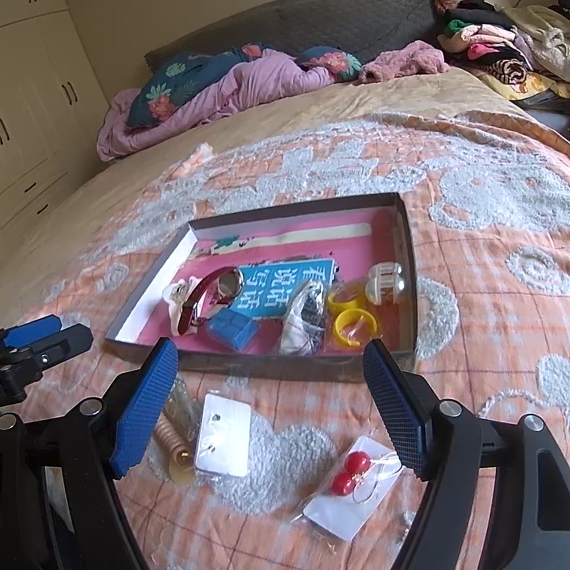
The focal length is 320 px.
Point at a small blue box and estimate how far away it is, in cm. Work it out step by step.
Position in the image: (233, 332)
Endpoints: (222, 342), (240, 312)
Span in pixels = √((240 − 222)² + (342 − 312)²) = 35 px
Actual span ≈ 3.2 cm
Distance = focal length × actual span ÷ span in pixels = 320 × 3.2 ÷ 35 = 29.3 cm
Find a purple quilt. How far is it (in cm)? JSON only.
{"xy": [221, 85], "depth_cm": 139.1}
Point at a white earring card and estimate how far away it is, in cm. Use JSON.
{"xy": [222, 433], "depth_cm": 21.0}
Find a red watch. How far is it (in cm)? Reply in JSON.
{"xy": [216, 296], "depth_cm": 36.2}
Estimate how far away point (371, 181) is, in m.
0.471
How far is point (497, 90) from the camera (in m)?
0.991
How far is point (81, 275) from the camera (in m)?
0.499
